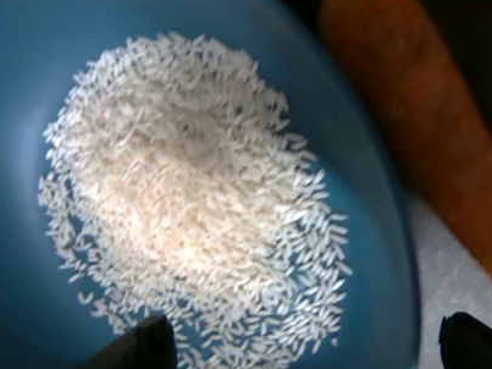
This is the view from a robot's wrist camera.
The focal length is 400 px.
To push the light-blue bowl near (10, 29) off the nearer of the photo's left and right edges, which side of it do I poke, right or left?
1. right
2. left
1. right
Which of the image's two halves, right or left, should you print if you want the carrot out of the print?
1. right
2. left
2. left
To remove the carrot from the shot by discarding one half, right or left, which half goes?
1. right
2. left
1. right
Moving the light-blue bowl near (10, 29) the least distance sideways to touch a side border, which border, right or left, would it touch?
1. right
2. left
2. left
